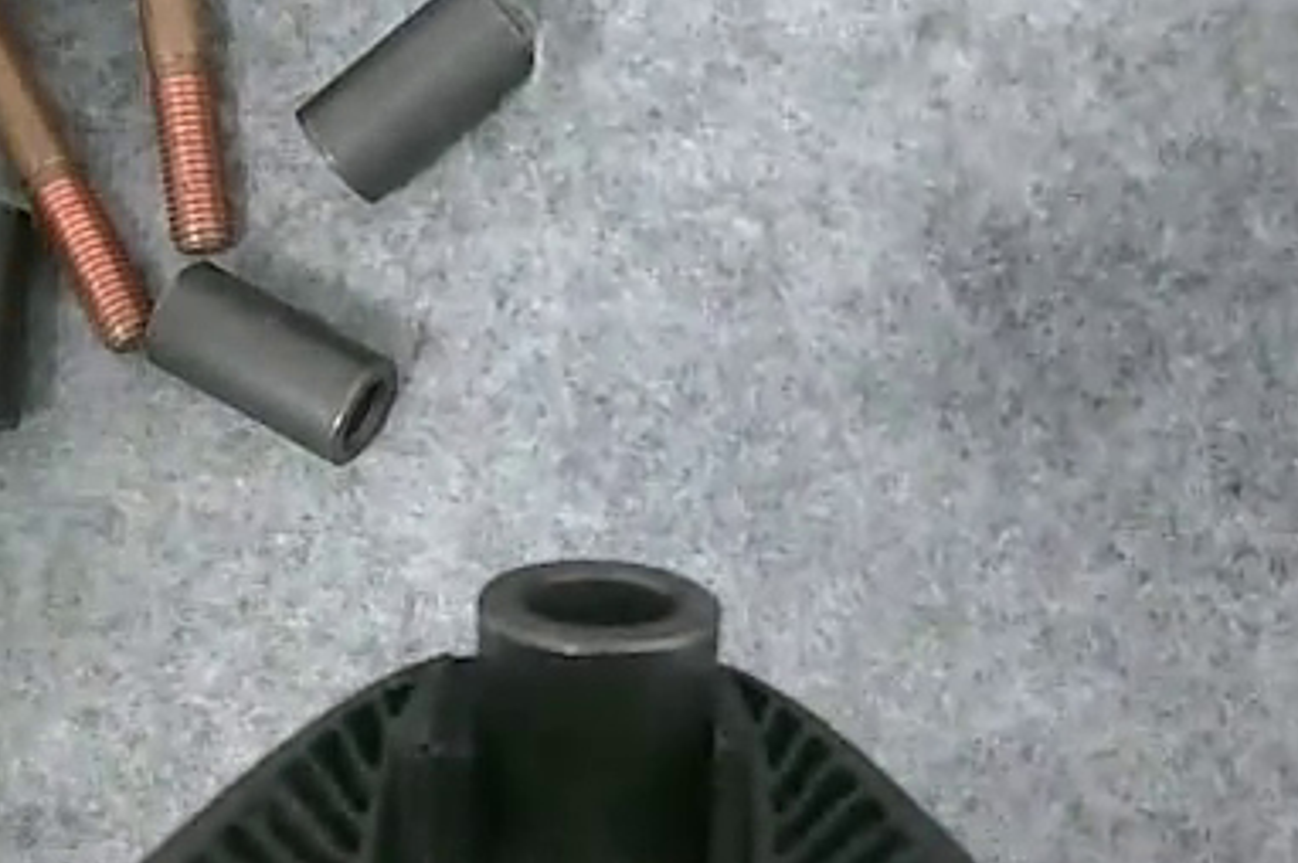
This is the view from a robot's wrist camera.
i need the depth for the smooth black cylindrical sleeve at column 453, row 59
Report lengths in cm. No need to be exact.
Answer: 22 cm
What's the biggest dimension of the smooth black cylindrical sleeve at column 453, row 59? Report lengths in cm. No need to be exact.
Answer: 3 cm
